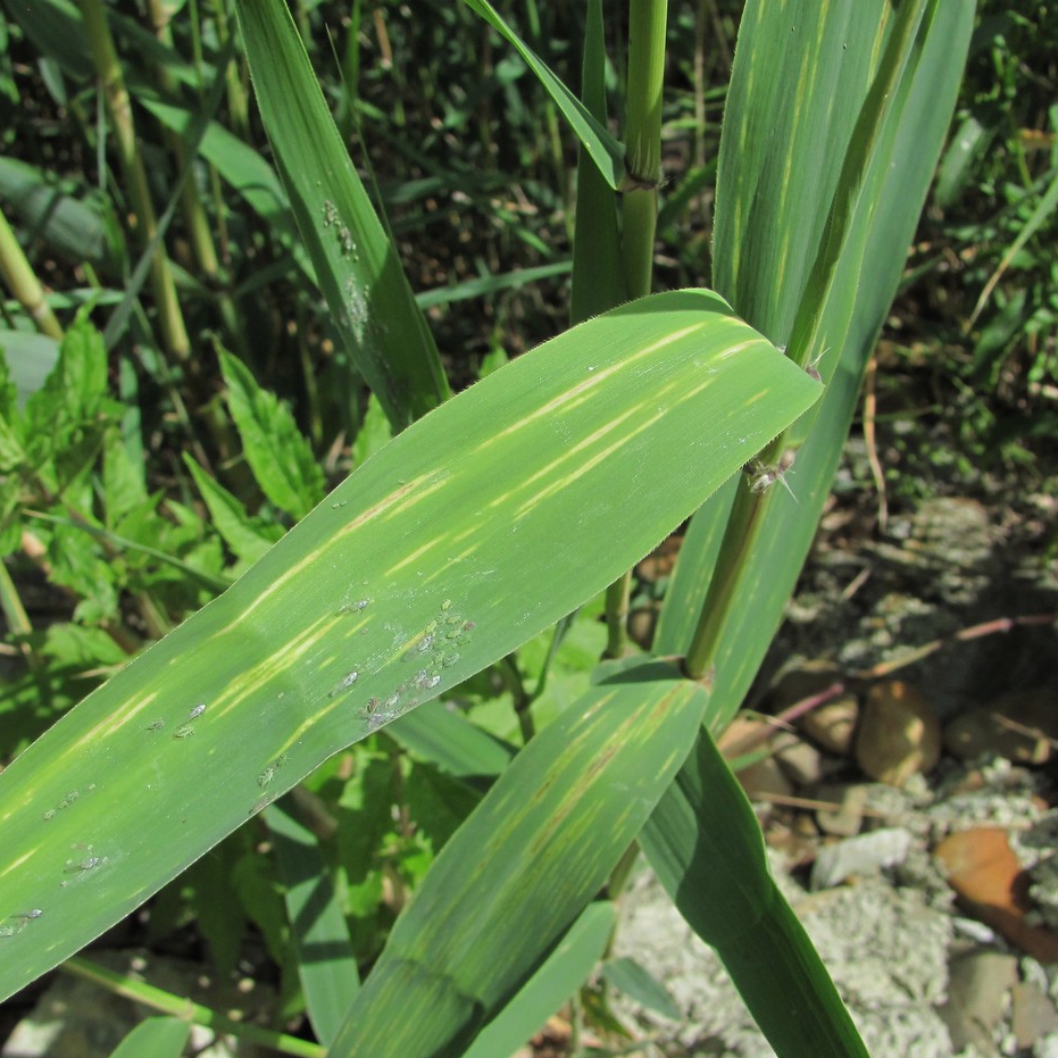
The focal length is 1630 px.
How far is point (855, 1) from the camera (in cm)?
28.6
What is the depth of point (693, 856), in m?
0.338
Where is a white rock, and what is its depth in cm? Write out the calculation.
Location: (860, 856)
Edges: (813, 875), (914, 838)
Apparent span = sqrt((914 - 813)**2 + (875 - 838)**2) = 108 px
True span ~ 3.5 cm
Depth = focal length * true span / apparent span = 1630 * 3.5 / 108 = 52.8 cm
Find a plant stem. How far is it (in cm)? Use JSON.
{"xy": [190, 1010], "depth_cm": 38.8}
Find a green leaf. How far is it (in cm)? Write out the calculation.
Location: (314, 922)
Edges: (282, 804), (335, 1034)
Apparent span = sqrt((335 - 282)**2 + (1034 - 804)**2) = 236 px
True span ~ 5.8 cm
Depth = focal length * true span / apparent span = 1630 * 5.8 / 236 = 40.1 cm
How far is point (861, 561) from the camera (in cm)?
60.3
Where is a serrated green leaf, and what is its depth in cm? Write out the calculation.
Location: (273, 442)
Edges: (222, 349), (308, 510)
Apparent span = sqrt((308 - 222)**2 + (510 - 349)**2) = 183 px
True span ~ 4.6 cm
Depth = focal length * true span / apparent span = 1630 * 4.6 / 183 = 41.0 cm
